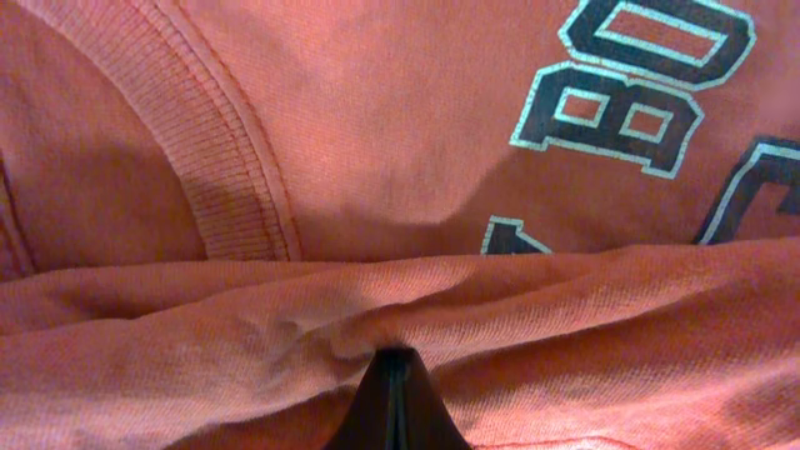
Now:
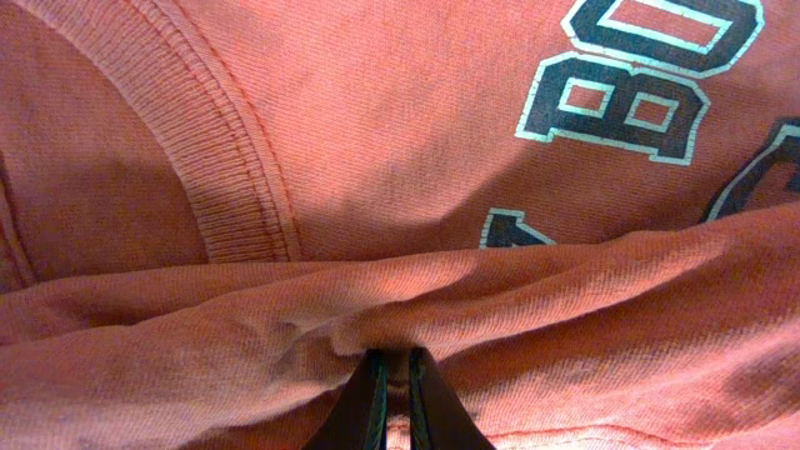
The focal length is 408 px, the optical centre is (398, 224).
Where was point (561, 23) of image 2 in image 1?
[558, 32]
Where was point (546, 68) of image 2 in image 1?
[543, 77]
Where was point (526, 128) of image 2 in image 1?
[521, 136]
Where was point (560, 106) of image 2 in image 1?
[556, 115]
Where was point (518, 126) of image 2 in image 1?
[513, 135]
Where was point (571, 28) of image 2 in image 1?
[568, 38]
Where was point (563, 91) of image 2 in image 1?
[558, 101]
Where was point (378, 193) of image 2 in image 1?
[376, 197]
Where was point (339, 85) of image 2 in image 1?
[337, 91]
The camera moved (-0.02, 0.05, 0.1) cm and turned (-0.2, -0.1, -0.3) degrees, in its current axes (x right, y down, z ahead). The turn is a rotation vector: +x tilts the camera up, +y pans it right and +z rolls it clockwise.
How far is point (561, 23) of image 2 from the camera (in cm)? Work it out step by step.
Match in image 1: (558, 32)
Lens distortion: small
Corrected for the turn = (558, 32) rotated by (0.2, 0.1, 0.3) degrees = (560, 31)
Parallax in y = 31 - 23 = 8 px, too small to triangulate
Estimated depth ≈ 9.2 cm
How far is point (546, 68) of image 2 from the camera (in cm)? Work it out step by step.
Match in image 1: (543, 77)
Lens distortion: small
Corrected for the turn = (543, 77) rotated by (0.2, 0.1, 0.3) degrees = (545, 76)
Parallax in y = 76 - 68 = 8 px, too small to triangulate
Estimated depth ≈ 9.3 cm
